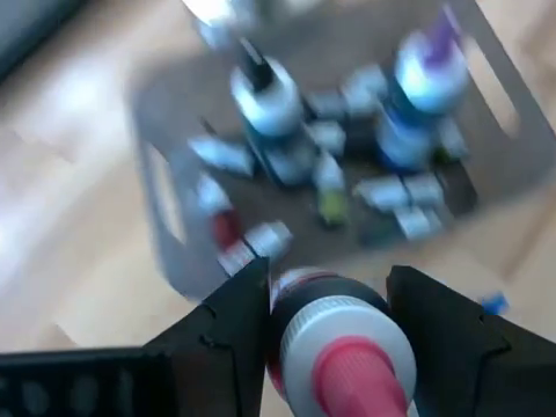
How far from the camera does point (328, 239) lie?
247mm

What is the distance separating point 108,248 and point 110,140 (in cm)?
8.7

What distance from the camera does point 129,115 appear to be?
0.307 m

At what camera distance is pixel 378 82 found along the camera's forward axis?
258 mm

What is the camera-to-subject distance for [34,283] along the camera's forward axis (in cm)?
27.6

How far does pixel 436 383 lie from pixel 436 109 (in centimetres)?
14.2

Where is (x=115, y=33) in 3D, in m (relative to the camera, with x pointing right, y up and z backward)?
(-0.141, 0.153, -0.335)

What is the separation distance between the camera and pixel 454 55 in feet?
0.528

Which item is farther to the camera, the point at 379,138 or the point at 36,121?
the point at 36,121

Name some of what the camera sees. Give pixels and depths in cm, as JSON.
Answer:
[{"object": "red-capped bottle", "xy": [336, 346], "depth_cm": 6.8}]

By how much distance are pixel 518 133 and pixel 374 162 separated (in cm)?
10.3

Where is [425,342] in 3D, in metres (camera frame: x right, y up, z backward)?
(0.031, -0.028, -0.076)

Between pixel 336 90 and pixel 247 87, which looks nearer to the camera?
pixel 247 87

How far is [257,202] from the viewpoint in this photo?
0.863 feet

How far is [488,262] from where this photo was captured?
22.9 centimetres

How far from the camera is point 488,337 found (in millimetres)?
61

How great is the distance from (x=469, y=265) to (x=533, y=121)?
0.115 meters

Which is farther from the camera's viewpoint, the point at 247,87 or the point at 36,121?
the point at 36,121
